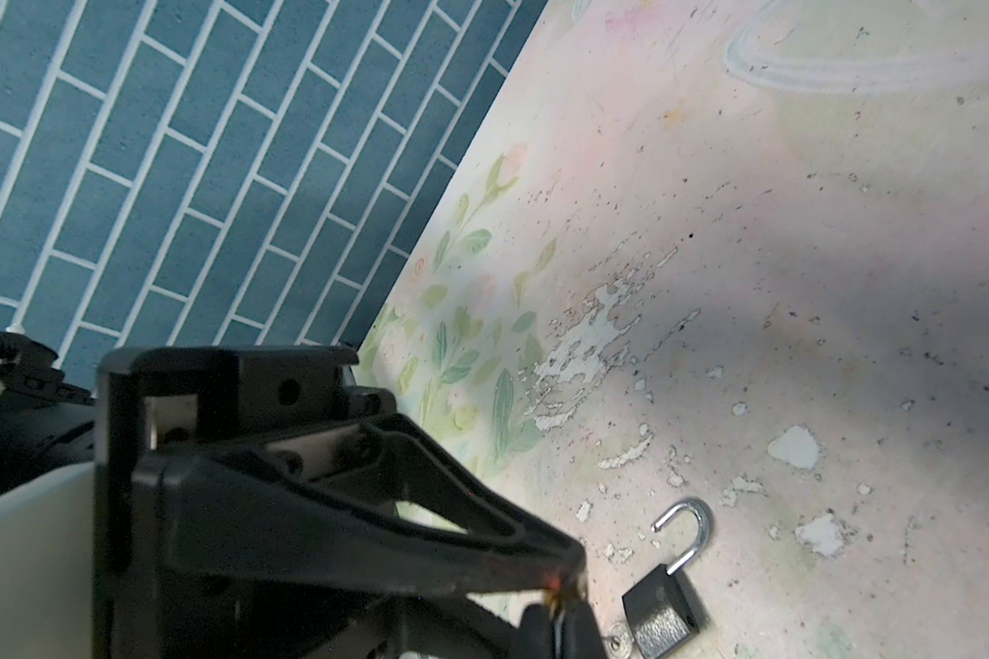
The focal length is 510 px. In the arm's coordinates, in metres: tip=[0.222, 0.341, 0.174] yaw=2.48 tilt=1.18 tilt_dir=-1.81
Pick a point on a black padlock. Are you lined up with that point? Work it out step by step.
Black padlock: pixel (662, 616)
Where the gripper would land, going straight down: (843, 644)
Offset right in the image ≈ -0.071 m
Offset up in the image ≈ 0.012 m
Image right, in the arm's axes = (cos(yaw), sin(yaw)) = (cos(2.48), sin(2.48)) = (-0.789, 0.614)
Image up, in the arm's axes = (-sin(yaw), cos(yaw)) = (-0.614, -0.789)
Move = offset right × image right + offset up × image up = -0.071 × (-0.789, 0.614) + 0.012 × (-0.614, -0.789) = (0.049, -0.053) m
New position = tip + move = (0.222, 0.341) + (0.049, -0.053) = (0.271, 0.288) m
Length of the move = √(0.049² + (-0.053)²) = 0.072 m
Lined up (within 0.02 m)? 0.072 ≥ 0.02, so no
